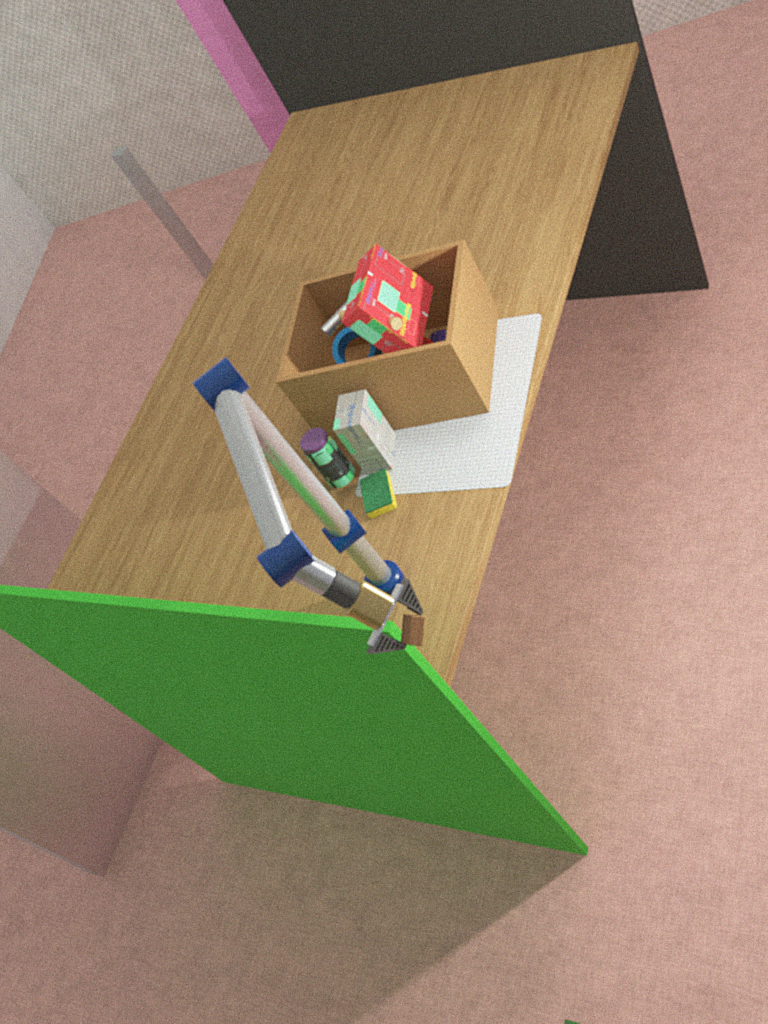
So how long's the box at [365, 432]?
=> 19 cm
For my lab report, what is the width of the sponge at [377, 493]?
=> 7 cm
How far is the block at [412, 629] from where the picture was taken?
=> 156 cm
